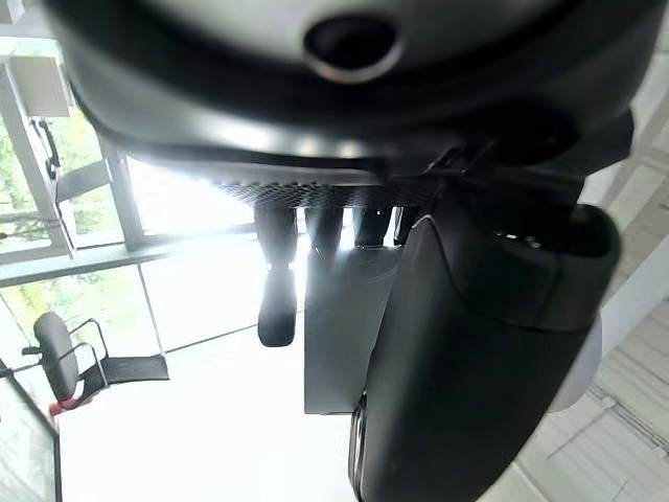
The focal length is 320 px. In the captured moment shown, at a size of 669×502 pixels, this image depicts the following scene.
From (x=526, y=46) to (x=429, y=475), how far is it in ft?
0.288

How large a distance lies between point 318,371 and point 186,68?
3.76 inches

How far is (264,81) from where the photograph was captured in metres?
0.050

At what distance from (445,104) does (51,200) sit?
5.202 feet

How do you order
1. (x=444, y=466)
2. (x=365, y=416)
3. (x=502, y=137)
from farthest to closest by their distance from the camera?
(x=365, y=416) > (x=444, y=466) > (x=502, y=137)

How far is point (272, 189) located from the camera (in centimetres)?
7.4

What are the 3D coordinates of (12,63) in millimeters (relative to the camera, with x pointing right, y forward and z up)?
(-1075, 964, 643)

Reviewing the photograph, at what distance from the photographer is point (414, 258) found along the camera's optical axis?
0.069m

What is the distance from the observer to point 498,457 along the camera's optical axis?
0.234 feet

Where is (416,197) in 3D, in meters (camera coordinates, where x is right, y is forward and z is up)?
(0.016, 0.074, 0.016)

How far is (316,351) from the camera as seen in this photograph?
0.367 ft

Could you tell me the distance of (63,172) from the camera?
1.277 meters

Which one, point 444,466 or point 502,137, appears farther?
point 444,466

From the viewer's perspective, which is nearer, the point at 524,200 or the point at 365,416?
the point at 524,200

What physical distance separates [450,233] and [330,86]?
33 mm

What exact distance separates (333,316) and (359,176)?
62 millimetres

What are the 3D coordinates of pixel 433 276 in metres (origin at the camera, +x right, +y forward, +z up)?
(0.017, 0.062, -0.002)

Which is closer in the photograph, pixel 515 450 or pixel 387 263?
pixel 515 450

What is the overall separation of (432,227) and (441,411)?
0.040 m

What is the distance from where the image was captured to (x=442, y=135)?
0.053m

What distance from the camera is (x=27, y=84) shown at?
1005mm

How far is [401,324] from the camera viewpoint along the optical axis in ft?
0.238

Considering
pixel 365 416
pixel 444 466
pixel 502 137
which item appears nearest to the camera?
pixel 502 137
